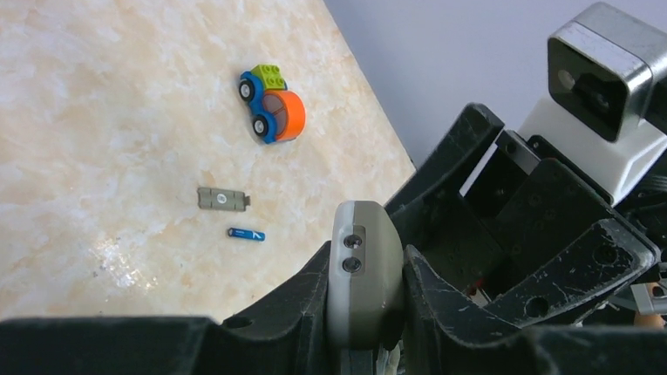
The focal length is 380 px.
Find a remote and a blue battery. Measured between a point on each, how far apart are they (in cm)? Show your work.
Remote: at (366, 278), depth ≈ 9.9 cm
Blue battery: at (247, 234), depth ≈ 42.9 cm
Gap across the image ≈ 13.9 cm
Depth gap = 42.9 − 9.9 = 33.0 cm
Distance = √(gap across the image² + depth gap²) = √(13.9² + 33.0²) = 35.8 cm
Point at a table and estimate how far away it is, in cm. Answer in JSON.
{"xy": [98, 126], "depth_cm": 34.0}
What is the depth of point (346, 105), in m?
0.66
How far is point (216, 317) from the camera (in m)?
0.38
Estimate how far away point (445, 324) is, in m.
0.07
